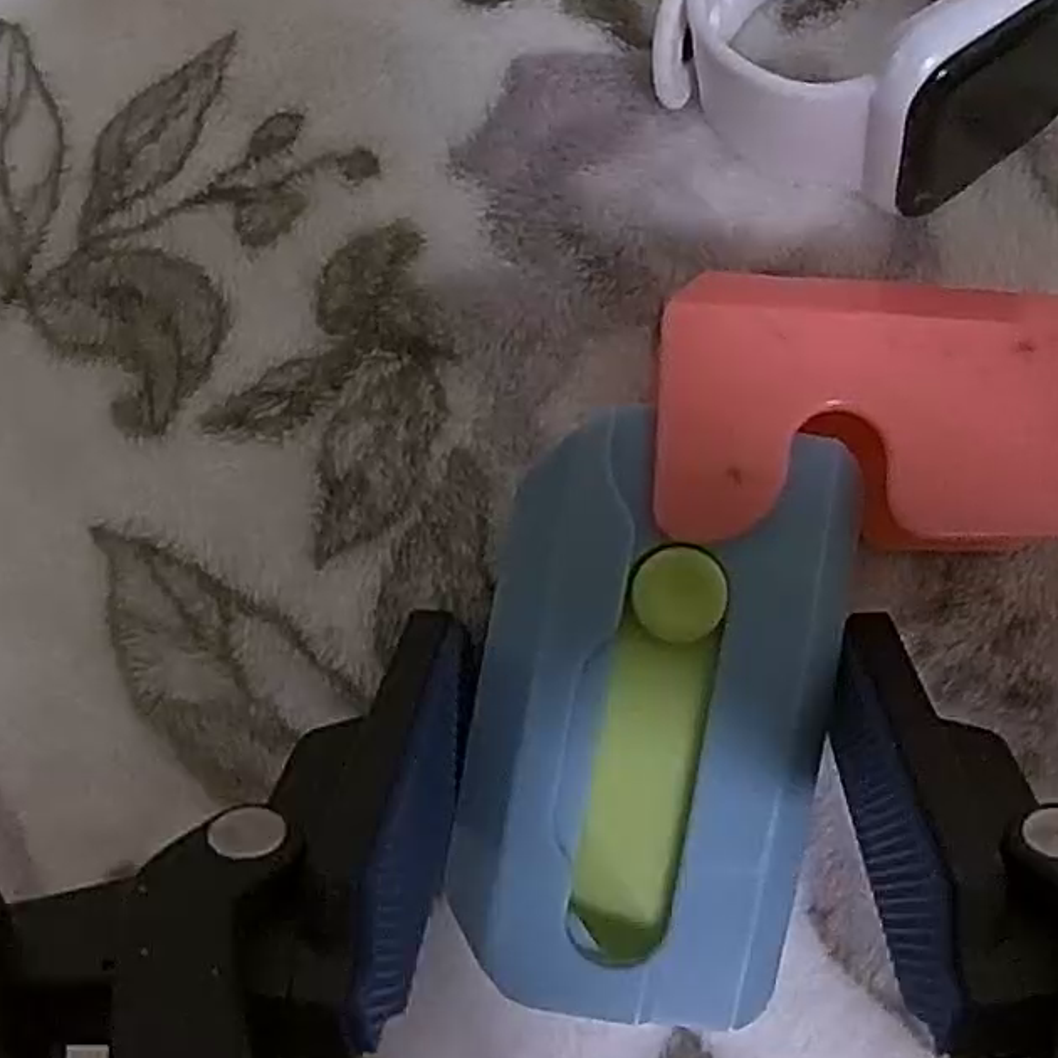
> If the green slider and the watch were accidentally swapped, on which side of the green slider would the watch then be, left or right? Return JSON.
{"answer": "left"}
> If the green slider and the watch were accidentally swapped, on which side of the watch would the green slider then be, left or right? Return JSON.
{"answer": "right"}
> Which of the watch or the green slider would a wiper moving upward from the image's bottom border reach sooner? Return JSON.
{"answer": "the green slider"}
